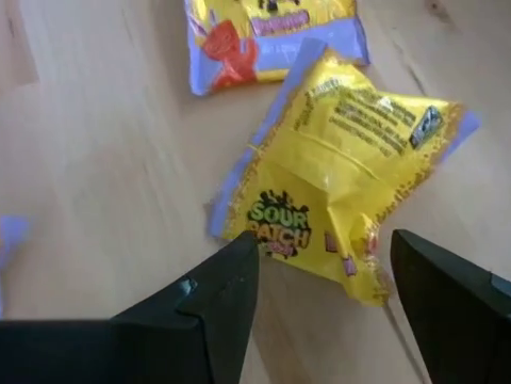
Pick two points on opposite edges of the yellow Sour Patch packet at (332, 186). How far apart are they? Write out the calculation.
Real span ≈ 6.1 cm
Endpoints: (291, 264), (384, 92)
Span in the image = √((384 - 291)² + (264 - 92)²) = 196 px
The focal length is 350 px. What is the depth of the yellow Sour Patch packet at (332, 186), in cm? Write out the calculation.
Depth = focal length · real span / span in the image = 350 · 6.1 / 196 = 10.9 cm
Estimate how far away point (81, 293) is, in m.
0.118
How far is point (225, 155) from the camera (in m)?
0.134
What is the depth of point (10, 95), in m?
0.141
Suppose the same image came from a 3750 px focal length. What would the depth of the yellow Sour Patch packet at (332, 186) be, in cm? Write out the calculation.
Depth = focal length · real span / span in the image = 3750 · 6.1 / 196 = 116.7 cm
